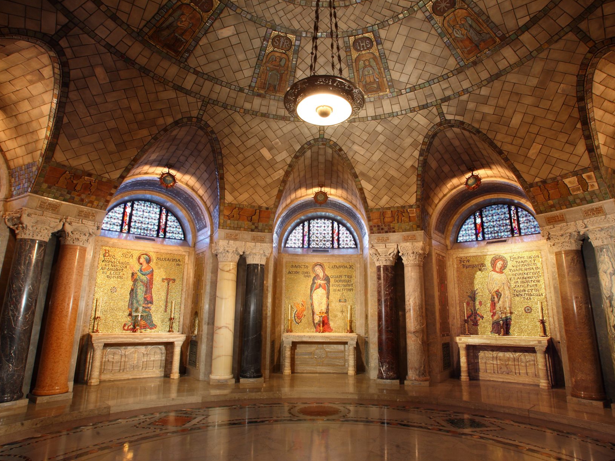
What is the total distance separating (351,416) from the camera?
24.9 feet

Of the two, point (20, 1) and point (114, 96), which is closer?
point (20, 1)

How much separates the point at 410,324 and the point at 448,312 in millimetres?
2580

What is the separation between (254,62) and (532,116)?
20.8ft

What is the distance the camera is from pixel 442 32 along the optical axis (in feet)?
27.3

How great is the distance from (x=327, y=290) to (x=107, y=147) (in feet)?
25.8

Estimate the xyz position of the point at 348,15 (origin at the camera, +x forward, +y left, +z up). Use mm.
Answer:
(8754, -925, 4724)

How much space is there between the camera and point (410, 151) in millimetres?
10360

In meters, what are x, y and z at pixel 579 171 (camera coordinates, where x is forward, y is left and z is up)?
(8.21, -5.76, 1.25)

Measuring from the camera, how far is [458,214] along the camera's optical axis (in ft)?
42.5

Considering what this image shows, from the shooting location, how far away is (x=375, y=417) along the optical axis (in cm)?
746

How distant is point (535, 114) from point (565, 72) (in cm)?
104

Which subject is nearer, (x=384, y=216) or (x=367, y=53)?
(x=367, y=53)

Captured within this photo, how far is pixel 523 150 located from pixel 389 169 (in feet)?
10.7

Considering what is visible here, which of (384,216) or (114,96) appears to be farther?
(384,216)

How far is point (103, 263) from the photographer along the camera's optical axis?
12129 mm

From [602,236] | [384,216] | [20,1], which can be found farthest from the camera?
[384,216]

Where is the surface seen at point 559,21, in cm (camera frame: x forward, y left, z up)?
(699, -455, 377)

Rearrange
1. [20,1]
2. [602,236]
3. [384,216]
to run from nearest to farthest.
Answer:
[20,1] < [602,236] < [384,216]

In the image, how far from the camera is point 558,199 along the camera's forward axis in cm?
869

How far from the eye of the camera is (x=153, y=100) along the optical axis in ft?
29.8

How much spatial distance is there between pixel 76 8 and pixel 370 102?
20.5 feet

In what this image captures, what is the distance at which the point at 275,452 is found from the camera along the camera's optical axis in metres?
5.55
